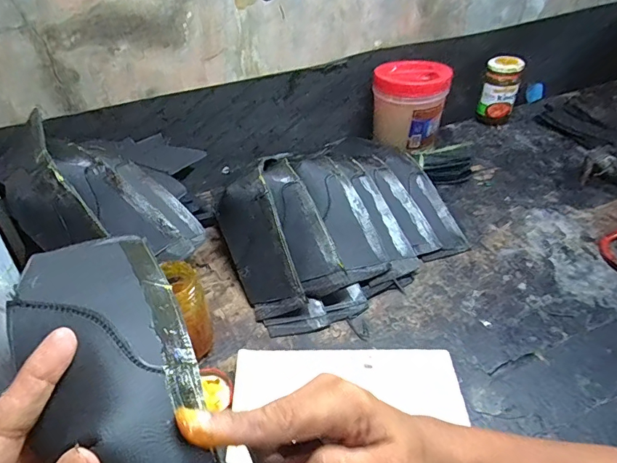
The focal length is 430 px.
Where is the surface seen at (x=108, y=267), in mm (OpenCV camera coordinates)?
(-124, 22, 260)

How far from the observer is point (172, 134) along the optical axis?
71.1 centimetres

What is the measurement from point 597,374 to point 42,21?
2.555ft

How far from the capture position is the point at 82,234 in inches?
18.78

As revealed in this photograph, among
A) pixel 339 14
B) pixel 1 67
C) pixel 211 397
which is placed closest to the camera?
pixel 211 397

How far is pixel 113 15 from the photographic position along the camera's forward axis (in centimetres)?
59.2

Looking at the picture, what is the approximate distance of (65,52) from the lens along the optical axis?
59.6 cm

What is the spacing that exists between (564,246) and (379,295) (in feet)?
0.886

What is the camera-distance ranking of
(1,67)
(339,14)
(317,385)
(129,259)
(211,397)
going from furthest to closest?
(339,14), (1,67), (211,397), (129,259), (317,385)

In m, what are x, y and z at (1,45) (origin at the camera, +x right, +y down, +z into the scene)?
(-0.404, -0.244, 0.560)

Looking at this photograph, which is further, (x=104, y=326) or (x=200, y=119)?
(x=200, y=119)

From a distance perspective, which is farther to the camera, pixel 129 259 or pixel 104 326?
pixel 129 259

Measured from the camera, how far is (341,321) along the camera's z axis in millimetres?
515

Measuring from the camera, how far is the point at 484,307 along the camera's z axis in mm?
531

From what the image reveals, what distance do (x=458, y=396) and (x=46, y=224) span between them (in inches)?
18.74

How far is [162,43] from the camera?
2.086 feet

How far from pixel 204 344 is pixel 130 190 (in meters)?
0.208

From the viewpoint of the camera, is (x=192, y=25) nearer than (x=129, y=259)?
No

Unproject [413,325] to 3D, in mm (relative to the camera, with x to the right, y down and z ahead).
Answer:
(122, 112, 512)

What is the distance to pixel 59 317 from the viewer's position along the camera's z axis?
20.8 centimetres

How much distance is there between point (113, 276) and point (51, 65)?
49.6cm

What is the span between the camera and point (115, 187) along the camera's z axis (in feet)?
1.678

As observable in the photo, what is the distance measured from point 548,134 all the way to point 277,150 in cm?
49.4
